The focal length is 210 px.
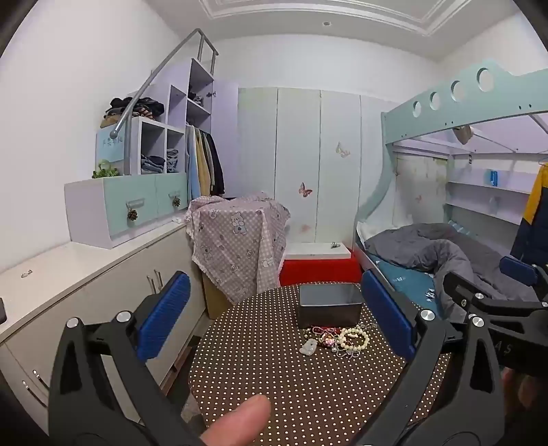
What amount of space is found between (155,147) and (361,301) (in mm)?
1247

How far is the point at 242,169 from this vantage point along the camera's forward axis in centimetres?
188.6

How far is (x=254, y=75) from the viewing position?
5.630ft

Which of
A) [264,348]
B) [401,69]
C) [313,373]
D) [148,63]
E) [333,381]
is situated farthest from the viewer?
[401,69]

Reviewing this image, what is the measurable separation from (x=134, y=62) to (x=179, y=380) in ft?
6.748

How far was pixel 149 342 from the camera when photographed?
0.205 ft

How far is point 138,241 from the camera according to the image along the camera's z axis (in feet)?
2.590

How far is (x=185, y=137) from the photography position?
50.76 inches

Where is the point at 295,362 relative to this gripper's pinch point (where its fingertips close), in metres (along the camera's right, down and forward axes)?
(0.038, 0.245, 0.192)

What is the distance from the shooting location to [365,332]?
38.6cm

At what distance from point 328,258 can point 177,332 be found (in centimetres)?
125.3

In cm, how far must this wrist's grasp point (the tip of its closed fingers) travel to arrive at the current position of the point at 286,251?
164.1

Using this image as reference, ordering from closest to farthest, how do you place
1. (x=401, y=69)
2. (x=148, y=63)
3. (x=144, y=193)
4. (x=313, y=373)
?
(x=313, y=373), (x=144, y=193), (x=148, y=63), (x=401, y=69)

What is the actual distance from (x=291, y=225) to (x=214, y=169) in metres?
0.848

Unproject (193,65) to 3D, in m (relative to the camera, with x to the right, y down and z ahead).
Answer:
(-0.631, -1.131, 1.249)

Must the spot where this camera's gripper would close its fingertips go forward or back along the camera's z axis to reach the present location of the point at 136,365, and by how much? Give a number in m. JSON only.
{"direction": "back", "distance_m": 0.089}

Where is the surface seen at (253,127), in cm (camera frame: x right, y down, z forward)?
(-19.5, -77.2, 181.0)

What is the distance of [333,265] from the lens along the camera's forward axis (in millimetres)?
1629

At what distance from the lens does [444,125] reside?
855mm

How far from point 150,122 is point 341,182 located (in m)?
1.598

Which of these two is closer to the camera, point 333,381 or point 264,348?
point 333,381

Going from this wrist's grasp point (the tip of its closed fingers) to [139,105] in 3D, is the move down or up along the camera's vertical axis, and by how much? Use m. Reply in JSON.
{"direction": "up", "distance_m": 0.591}

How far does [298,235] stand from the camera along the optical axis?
1968mm

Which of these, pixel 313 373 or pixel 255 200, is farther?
pixel 255 200

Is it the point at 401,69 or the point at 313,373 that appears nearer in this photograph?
the point at 313,373

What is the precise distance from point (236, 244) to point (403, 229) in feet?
4.564

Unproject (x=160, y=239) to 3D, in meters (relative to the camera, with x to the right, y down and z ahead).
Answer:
(-0.545, 0.131, 0.894)
